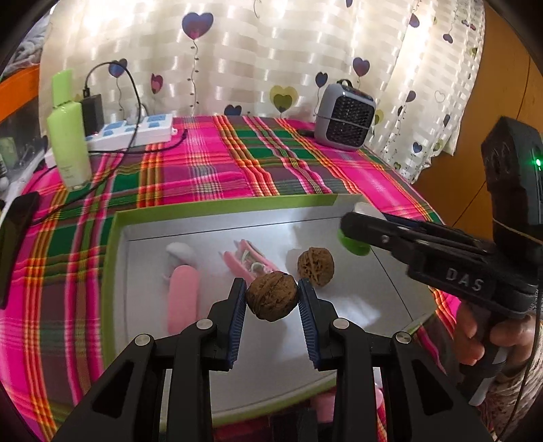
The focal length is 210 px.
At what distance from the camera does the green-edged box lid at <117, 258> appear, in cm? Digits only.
12.2
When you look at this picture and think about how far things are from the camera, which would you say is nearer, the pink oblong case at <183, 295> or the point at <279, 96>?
pink oblong case at <183, 295>
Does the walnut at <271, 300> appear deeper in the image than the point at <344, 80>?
No
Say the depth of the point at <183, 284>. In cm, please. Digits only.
11.8
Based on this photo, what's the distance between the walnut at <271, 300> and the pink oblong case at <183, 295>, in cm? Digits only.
5.4
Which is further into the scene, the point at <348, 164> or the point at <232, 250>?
point at <348, 164>
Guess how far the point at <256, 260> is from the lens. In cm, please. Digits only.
15.3
